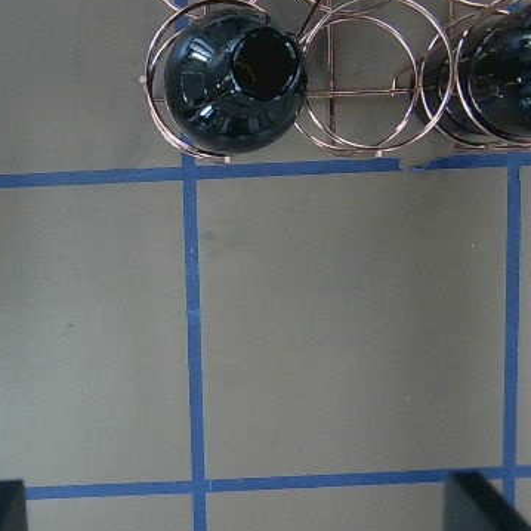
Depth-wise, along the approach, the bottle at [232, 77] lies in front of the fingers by 3.6 inches.
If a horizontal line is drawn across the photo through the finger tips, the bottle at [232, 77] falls above it.
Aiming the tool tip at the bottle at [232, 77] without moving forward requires 0.3 inches to the right and 4.3 inches up.
